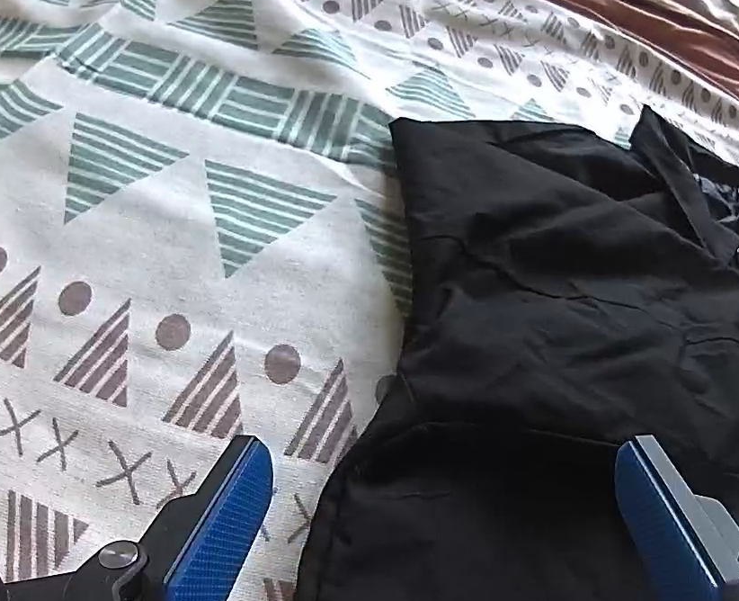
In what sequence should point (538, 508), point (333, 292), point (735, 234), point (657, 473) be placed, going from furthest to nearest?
1. point (735, 234)
2. point (333, 292)
3. point (538, 508)
4. point (657, 473)

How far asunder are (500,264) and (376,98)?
0.146 m

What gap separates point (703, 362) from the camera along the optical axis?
239 mm

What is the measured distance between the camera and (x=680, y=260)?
292mm

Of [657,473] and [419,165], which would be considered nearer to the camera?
[657,473]

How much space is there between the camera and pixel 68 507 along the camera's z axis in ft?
0.496

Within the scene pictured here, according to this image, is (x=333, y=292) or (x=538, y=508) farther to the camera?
(x=333, y=292)

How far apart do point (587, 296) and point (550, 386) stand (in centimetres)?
6.9

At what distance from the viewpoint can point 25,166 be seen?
0.227 metres

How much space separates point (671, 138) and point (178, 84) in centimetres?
36.2

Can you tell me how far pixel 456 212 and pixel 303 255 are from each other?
72mm

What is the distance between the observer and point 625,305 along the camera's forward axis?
0.252 m

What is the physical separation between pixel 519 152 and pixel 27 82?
0.298m

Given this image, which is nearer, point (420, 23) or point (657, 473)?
point (657, 473)

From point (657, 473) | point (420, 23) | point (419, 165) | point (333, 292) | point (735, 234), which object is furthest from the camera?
point (420, 23)

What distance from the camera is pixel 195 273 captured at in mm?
224

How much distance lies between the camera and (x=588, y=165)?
0.319 meters

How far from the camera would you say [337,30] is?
37.8 centimetres

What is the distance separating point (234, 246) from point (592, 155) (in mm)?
228

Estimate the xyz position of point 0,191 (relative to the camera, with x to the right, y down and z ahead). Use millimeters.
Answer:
(-175, -50, 214)

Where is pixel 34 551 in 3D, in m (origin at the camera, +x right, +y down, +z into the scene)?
(-0.108, 0.077, 0.137)

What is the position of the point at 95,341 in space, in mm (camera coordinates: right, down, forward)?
(-105, 15, 192)

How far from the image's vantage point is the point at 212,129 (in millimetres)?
284
